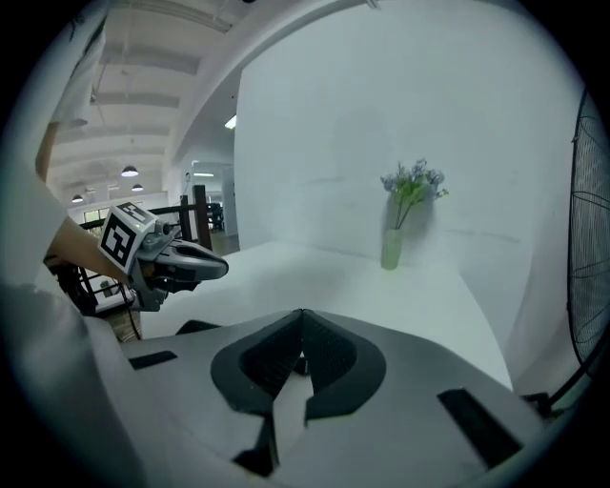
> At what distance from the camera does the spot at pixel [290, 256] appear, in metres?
0.538 m, roughly.
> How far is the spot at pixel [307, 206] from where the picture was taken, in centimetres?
About 60.4 cm from the camera.
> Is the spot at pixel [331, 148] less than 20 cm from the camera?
no
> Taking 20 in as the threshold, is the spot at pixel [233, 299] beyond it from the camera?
no
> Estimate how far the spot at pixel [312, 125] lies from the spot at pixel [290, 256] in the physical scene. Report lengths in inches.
Approximately 21.6 in.
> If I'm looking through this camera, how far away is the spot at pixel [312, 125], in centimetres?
50.5 cm.
